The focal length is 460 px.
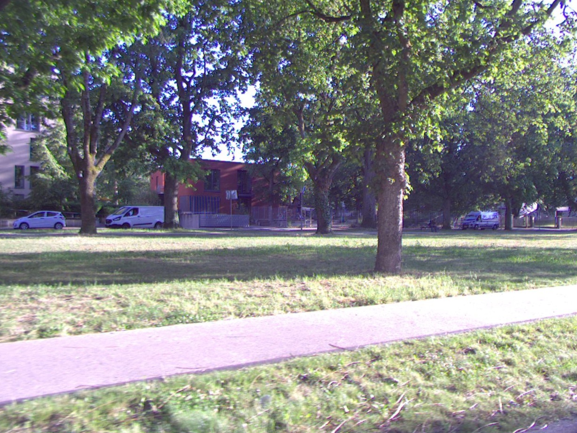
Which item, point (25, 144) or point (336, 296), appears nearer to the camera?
point (336, 296)

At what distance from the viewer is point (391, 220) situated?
32.8ft

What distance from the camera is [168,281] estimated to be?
807cm

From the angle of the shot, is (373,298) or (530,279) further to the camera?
(530,279)

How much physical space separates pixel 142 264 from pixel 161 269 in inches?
32.3

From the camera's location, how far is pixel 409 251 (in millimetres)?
15588

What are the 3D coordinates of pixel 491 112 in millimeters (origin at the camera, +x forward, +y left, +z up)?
(12697, -5573, 2729)

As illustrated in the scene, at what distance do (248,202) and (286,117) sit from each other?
57.5 meters

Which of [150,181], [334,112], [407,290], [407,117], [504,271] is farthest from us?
[150,181]

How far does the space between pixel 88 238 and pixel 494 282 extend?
14789mm

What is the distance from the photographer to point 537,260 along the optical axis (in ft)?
41.5

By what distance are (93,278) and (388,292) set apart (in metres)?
5.08

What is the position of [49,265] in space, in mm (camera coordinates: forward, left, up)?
(9535, 4912, -973)

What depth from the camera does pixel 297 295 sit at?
7126 mm

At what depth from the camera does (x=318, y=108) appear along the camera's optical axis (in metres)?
8.19

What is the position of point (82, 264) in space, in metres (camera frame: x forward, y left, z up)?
(10.04, 4.46, -0.99)

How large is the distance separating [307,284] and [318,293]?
2.11ft

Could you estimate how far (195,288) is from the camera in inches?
284

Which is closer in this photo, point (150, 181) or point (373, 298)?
point (373, 298)

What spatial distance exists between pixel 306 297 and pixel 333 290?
65 cm

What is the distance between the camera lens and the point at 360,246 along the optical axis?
674 inches

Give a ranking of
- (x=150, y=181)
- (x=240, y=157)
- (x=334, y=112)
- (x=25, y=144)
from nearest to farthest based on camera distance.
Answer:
1. (x=334, y=112)
2. (x=25, y=144)
3. (x=240, y=157)
4. (x=150, y=181)

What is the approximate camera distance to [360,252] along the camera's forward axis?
14.5 meters
